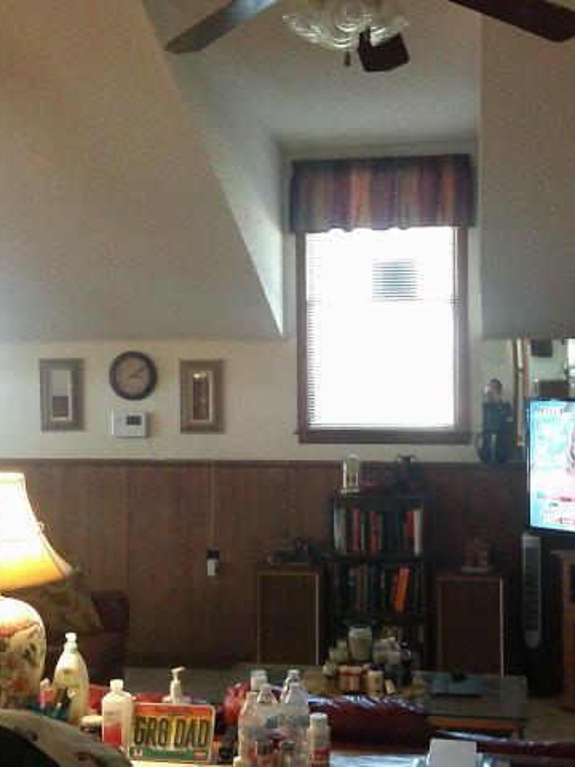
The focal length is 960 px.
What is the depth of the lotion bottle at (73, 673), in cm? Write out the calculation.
Edge pixels: (71, 632), (71, 724)
Physical size ≈ 22.6 cm
Apparent size = 724 − 632 = 92 px
Distance = focal length × physical size / apparent size = 960 × 22.6 / 92 = 235.8 cm
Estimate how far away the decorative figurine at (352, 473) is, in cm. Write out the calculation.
Edge pixels: (352, 453), (351, 493)
Physical size ≈ 22.2 cm
Apparent size = √((352 − 351)² + (493 − 453)²) = 40 px
Distance = focal length × physical size / apparent size = 960 × 22.2 / 40 = 532.8 cm
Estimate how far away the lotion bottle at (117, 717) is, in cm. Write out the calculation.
Edge pixels: (121, 679), (121, 751)
Physical size ≈ 17.2 cm
Apparent size = 751 − 679 = 72 px
Distance = focal length × physical size / apparent size = 960 × 17.2 / 72 = 229.3 cm
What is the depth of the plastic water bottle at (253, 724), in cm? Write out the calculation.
Edge pixels: (251, 690), (251, 766)
Physical size ≈ 16.7 cm
Apparent size = 766 − 690 = 76 px
Distance = focal length × physical size / apparent size = 960 × 16.7 / 76 = 210.9 cm
